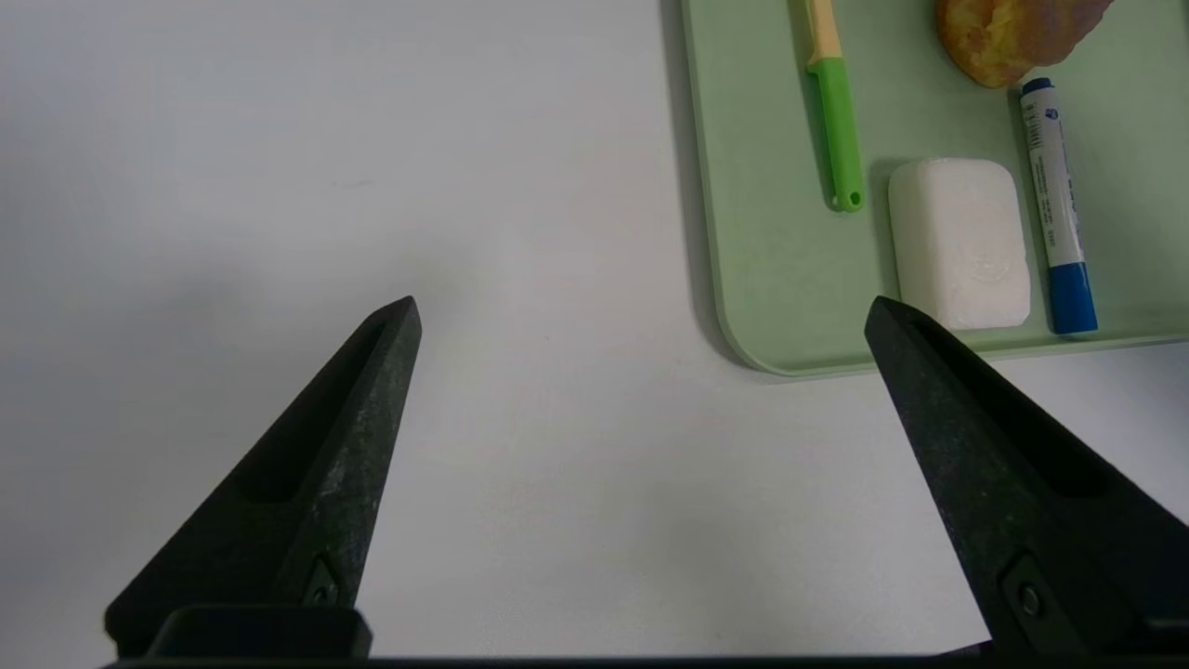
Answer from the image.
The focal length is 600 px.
the soap seen at (960, 243) to the tray seen at (780, 273) dist: 3 inches.
